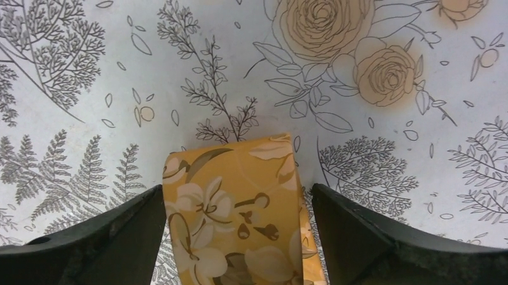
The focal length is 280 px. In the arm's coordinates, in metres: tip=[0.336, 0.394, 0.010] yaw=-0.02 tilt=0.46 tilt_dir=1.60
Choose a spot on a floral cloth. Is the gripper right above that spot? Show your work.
Floral cloth: at (245, 249)
Where the gripper would land: (239, 189)
Offset right in the image ≈ 0.004 m
Offset up in the image ≈ 0.003 m
Image right, in the arm's axes = (cos(yaw), sin(yaw)) = (cos(-0.02), sin(-0.02)) = (1.000, -0.020)
Image up, in the arm's axes = (-sin(yaw), cos(yaw)) = (0.020, 1.000)
Move = offset right × image right + offset up × image up = 0.004 × (1.000, -0.020) + 0.003 × (0.020, 1.000) = (0.004, 0.003) m
Target = tip + move = (0.336, 0.394) + (0.004, 0.003) = (0.340, 0.397) m
Distance to move = √(0.004² + 0.003²) = 0.005 m
Lined up (within 0.02 m)? 0.005 < 0.02, so yes
